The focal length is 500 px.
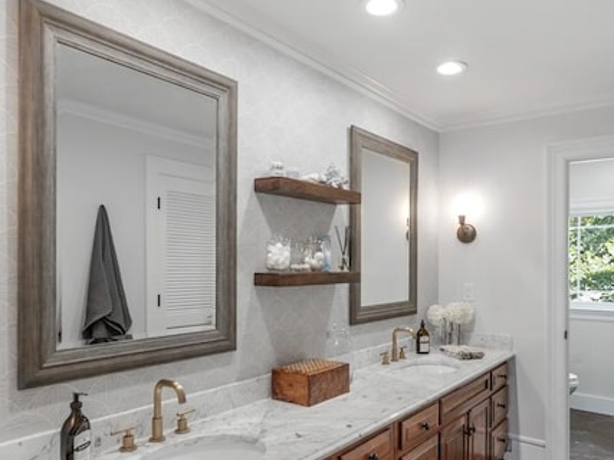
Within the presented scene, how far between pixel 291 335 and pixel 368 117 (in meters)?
1.42

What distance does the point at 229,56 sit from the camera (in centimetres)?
218

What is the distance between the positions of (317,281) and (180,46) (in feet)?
3.61

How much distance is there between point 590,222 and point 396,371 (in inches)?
130

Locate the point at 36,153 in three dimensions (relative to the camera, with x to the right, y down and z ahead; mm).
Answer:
(-776, -217, 1548)

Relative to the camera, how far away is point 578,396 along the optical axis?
4.44 metres

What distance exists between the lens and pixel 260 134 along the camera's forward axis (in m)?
2.30

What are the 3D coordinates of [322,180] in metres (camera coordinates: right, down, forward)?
(0.08, -0.24, 2.42)

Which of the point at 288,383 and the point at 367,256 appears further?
the point at 367,256

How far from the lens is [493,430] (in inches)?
117

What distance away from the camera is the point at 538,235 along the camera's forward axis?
10.7ft

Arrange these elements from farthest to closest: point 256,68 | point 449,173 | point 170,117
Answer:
point 449,173, point 256,68, point 170,117

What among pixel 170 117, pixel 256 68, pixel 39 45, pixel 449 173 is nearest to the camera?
pixel 39 45

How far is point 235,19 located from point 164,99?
530mm

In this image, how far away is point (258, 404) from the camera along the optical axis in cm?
210

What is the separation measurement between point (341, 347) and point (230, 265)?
0.90 meters

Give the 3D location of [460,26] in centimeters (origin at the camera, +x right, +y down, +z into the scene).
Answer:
(70, -91, 225)

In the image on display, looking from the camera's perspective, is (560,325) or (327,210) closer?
(327,210)

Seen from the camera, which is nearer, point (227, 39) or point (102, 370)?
point (102, 370)

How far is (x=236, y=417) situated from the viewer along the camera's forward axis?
1944mm

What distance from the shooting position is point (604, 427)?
3927 mm

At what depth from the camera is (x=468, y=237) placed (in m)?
3.52

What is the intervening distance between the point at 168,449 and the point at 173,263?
0.66 m
